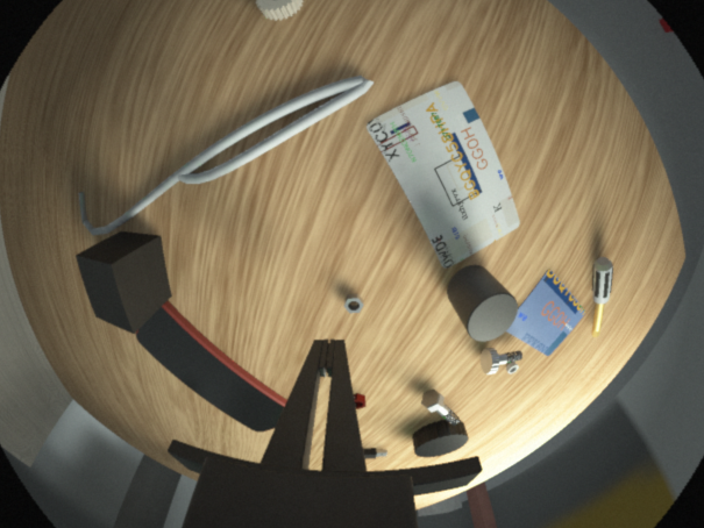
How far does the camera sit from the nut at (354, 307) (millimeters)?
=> roughly 138 mm
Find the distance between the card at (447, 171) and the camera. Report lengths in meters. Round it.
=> roughly 0.11 m
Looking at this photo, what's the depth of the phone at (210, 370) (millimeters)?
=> roughly 158 mm
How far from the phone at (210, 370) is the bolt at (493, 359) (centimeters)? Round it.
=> roughly 21 cm
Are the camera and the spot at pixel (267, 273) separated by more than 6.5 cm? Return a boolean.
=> true
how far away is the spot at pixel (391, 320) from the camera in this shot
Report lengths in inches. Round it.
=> roughly 6 in
